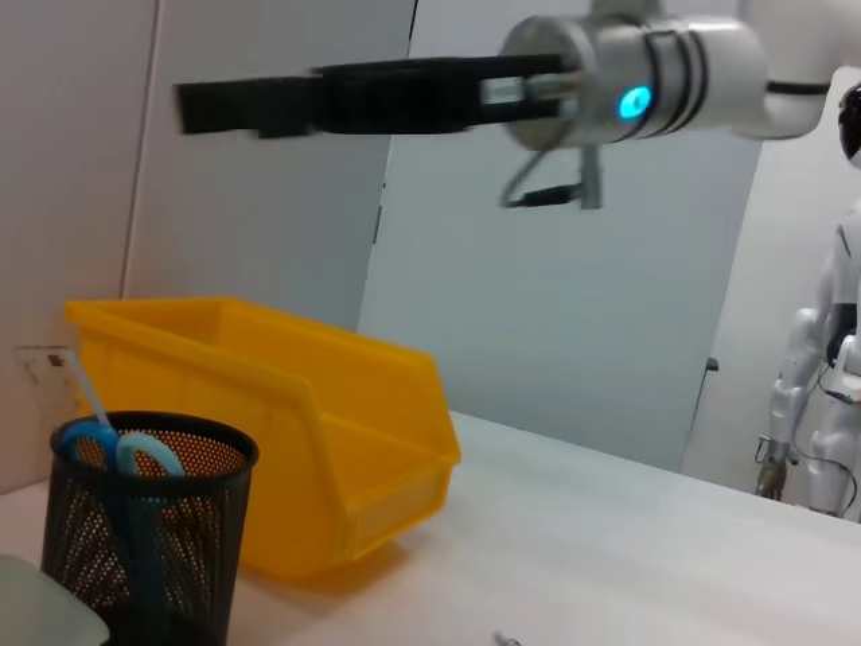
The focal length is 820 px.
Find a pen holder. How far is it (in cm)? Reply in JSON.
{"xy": [141, 545], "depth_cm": 31.6}
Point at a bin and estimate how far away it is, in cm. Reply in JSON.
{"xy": [342, 409], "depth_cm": 56.7}
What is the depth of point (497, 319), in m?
0.925
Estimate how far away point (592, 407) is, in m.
0.940
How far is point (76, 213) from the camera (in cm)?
50.6
